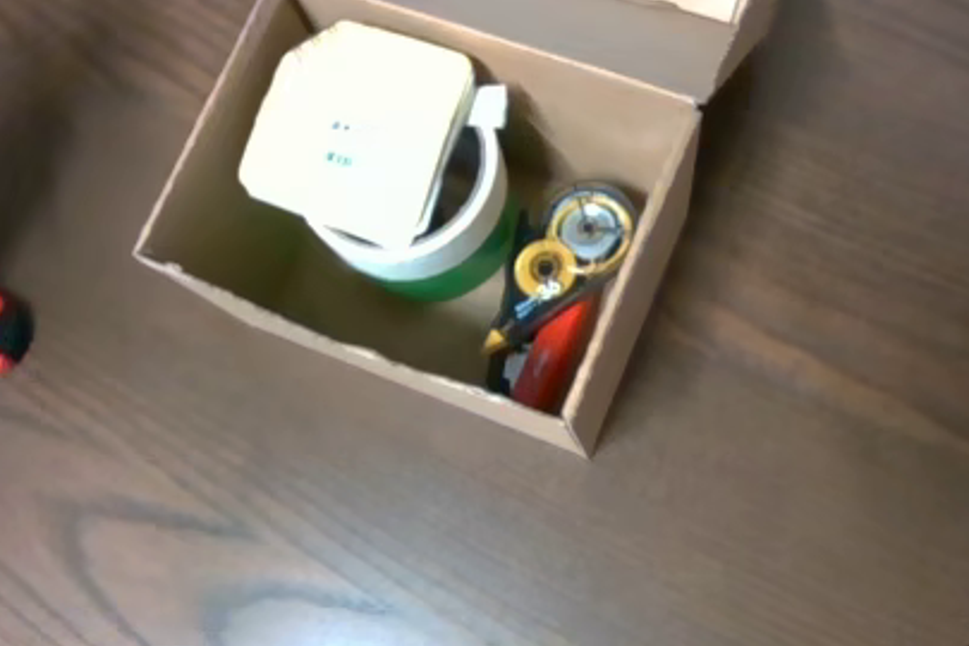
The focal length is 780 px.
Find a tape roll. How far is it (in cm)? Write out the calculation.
Location: (451, 259)
Edges: (369, 273), (506, 186)
Size in pixels = √((506 - 369)² + (273 - 186)²) = 162 px
True size ≈ 7.1 cm
Distance = focal length · true size / size in pixels = 780 · 7.1 / 162 = 34.2 cm
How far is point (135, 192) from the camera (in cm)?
42.6
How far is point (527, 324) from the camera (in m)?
0.355
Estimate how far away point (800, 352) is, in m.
0.376
